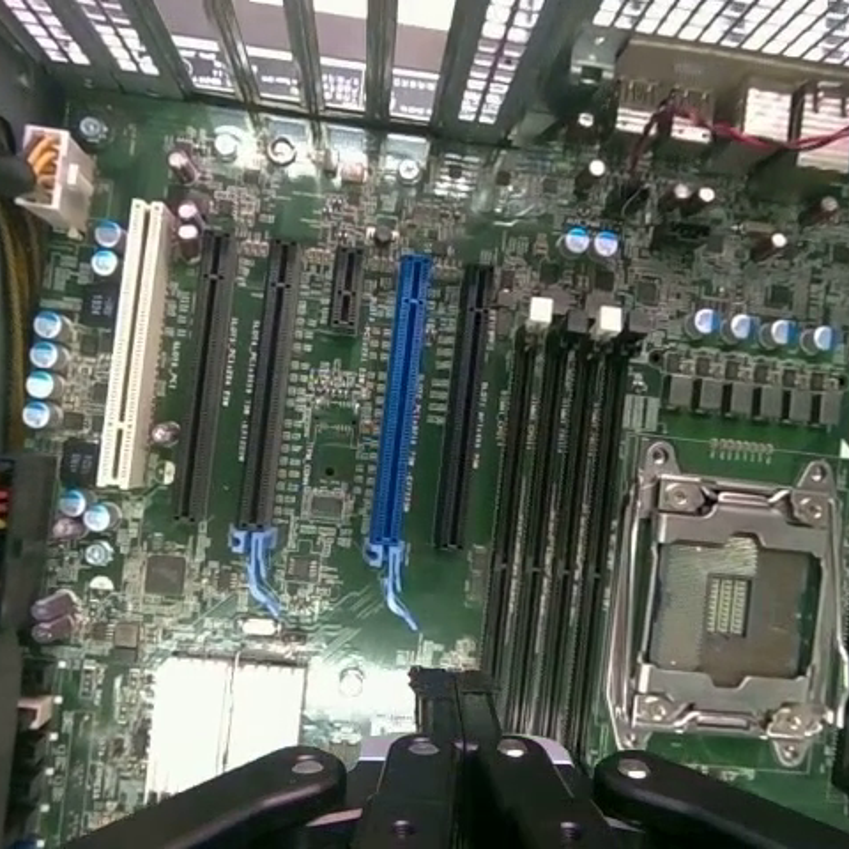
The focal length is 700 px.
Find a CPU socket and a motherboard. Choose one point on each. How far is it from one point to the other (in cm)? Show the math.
CPU socket: pixel (727, 579), depth ≈ 22.9 cm
Motherboard: pixel (531, 414), depth ≈ 22.6 cm
Gap in the image plane ≈ 8.5 cm
Depth gap = 22.9 − 22.6 = 0.3 cm
Distance = √(gap in the image plane² + depth gap²) = √(8.5² + 0.3²) = 8.5 cm
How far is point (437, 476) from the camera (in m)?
0.224
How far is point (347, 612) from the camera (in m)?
0.221
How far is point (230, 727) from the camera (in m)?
0.214
